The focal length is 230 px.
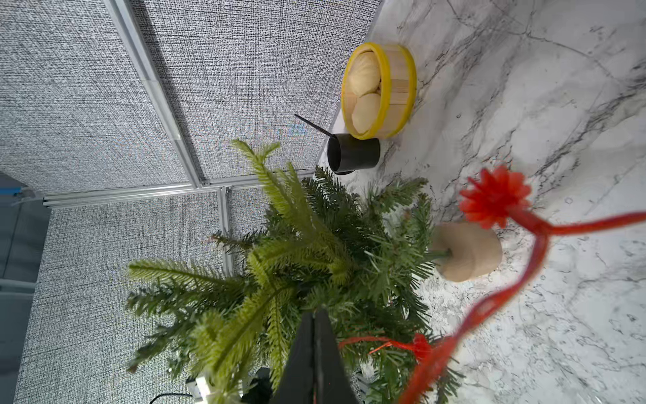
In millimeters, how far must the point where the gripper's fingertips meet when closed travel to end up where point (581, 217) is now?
286

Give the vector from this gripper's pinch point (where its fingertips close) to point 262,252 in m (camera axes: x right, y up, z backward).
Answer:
(-0.038, 0.013, -0.066)

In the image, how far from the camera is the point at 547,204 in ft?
0.788

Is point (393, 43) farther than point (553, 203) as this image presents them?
Yes

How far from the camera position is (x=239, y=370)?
15.4 centimetres

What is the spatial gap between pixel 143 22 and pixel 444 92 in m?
0.548

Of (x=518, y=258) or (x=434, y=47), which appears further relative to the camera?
(x=434, y=47)

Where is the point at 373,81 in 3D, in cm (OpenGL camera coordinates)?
(11.2, 20.4, -43.3)

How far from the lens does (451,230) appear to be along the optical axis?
0.302 metres

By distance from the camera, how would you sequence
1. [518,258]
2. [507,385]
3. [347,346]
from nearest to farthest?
1. [347,346]
2. [518,258]
3. [507,385]

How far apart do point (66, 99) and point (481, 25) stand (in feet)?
2.639

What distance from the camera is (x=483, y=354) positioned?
328 mm

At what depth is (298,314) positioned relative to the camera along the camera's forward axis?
20.5cm

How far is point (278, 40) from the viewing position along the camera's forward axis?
512 millimetres

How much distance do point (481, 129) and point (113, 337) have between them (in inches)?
41.18

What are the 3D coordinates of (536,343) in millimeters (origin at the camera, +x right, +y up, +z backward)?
(260, -161, -264)

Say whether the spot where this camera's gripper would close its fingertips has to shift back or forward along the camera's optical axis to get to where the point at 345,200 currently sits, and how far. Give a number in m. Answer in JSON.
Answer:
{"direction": "forward", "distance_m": 0.207}

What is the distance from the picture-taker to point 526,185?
0.833 ft

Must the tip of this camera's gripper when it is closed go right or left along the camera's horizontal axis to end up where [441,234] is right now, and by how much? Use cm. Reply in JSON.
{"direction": "right", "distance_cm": 17.8}

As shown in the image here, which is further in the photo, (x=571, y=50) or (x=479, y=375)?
(x=479, y=375)

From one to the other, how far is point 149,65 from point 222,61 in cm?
14.4

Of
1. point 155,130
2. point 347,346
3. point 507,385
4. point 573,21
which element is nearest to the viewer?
point 347,346

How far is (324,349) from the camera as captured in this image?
0.070 meters

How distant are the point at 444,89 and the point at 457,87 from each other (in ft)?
0.070

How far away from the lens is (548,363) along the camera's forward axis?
0.837ft

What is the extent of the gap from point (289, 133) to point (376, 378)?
0.695 metres

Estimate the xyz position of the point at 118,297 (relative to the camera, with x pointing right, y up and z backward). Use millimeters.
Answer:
(-638, -307, -733)
